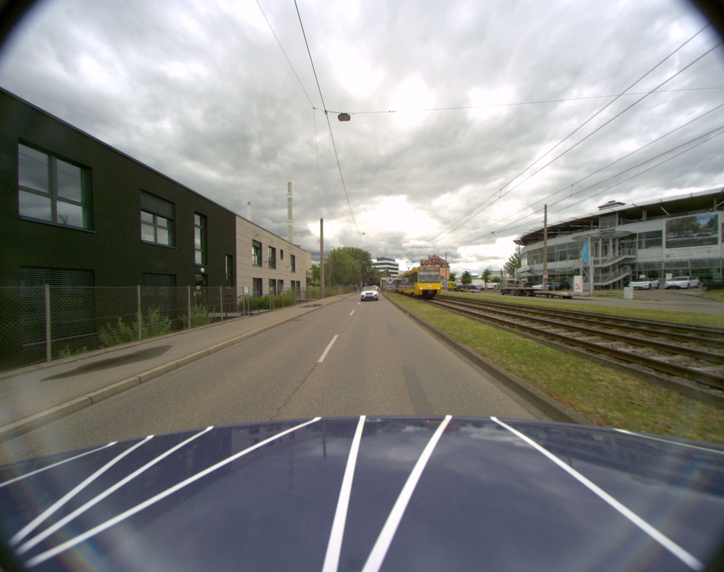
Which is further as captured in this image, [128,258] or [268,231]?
[268,231]

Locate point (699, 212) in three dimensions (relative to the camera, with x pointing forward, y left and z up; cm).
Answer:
(3303, -4372, 992)

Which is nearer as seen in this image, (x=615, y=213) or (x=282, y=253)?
(x=282, y=253)

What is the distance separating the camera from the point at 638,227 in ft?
121

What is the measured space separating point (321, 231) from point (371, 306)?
72.7 ft

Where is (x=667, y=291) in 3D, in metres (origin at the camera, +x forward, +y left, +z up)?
(28.73, -34.33, -0.33)

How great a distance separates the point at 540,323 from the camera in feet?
31.9

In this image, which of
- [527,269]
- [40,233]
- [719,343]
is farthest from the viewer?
[527,269]

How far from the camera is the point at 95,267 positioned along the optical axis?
9.68 m

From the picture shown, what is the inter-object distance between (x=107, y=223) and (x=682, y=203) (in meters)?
61.0

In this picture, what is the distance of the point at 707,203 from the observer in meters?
35.6

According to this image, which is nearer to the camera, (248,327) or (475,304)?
(248,327)

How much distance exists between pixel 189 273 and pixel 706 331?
71.8ft

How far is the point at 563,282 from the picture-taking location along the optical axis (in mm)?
43933

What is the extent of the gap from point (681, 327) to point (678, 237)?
41558mm

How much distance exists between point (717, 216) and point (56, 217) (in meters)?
60.9

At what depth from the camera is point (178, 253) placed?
13774mm

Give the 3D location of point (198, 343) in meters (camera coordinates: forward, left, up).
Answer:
(7.76, 5.04, -1.67)

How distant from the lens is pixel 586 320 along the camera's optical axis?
1132 centimetres

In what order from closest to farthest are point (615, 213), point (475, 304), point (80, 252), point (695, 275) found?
point (80, 252) < point (475, 304) < point (695, 275) < point (615, 213)

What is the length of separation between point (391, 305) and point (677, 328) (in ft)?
49.6

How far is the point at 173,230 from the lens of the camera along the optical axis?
44.3ft

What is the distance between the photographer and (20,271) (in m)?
7.62
